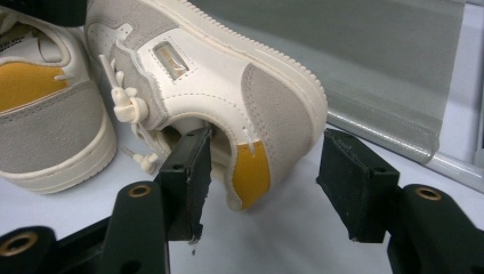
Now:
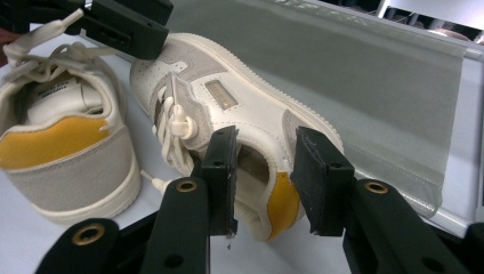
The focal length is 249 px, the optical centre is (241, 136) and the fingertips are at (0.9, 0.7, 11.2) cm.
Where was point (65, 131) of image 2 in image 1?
[9, 78]
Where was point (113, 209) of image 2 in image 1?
[85, 169]
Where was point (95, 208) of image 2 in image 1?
[63, 168]
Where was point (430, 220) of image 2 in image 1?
[427, 167]
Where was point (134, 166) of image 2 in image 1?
[105, 123]
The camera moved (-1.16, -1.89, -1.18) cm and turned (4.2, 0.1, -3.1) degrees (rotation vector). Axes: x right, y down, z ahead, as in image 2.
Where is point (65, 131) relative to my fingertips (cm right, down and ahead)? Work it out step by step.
In image 1: (9, 78)
Lens distortion: small
With the camera's turn undone = (9, 78) rotated by (-4.2, -0.1, 3.1) degrees = (15, 85)
Disparity in x = 15 − 65 = -50 px
Pixels from centre = 15 − 241 = -226 px
Depth = (focal length × move right − pixels from centre × move ahead) / disparity = (249 × (-1.16) − (-226) × (-1.18)) / (-50) = (-288.84 − 266.68) / (-50) = -555.52 / (-50) = 11.1 cm
Right of the camera = (x − centre x) × depth / focal length = (65 − 241) × 11.1 / 249 = -7.8 cm
Down from the camera = (y − centre y) × depth / focal length = (131 − 136) × 11.1 / 249 = -0.2 cm
Offset = (right, down, depth) − fingertips = (-7.8, -0.2, 11.1) − (0.9, 0.7, 11.2) = (-8.7, -0.9, -0.1) cm
Would the fingertips close on that exact spot? no
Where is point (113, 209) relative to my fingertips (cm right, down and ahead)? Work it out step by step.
In image 1: (85, 169)
Lens distortion: small
With the camera's turn undone = (85, 169) rotated by (-4.2, -0.1, 3.1) degrees = (81, 179)
Disparity in x = 81 − 113 = -32 px
Pixels from centre = 81 − 241 = -160 px
Depth = (focal length × move right − pixels from centre × move ahead) / disparity = (249 × (-1.16) − (-160) × (-1.18)) / (-32) = (-288.84 − 188.8) / (-32) = -477.64 / (-32) = 14.9 cm
Right of the camera = (x − centre x) × depth / focal length = (113 − 241) × 14.9 / 249 = -7.7 cm
Down from the camera = (y − centre y) × depth / focal length = (209 − 136) × 14.9 / 249 = 4.4 cm
Offset = (right, down, depth) − fingertips = (-7.7, 4.4, 14.9) − (0.9, 0.7, 11.2) = (-8.6, 3.7, 3.7) cm
Would the fingertips close on that exact spot? no
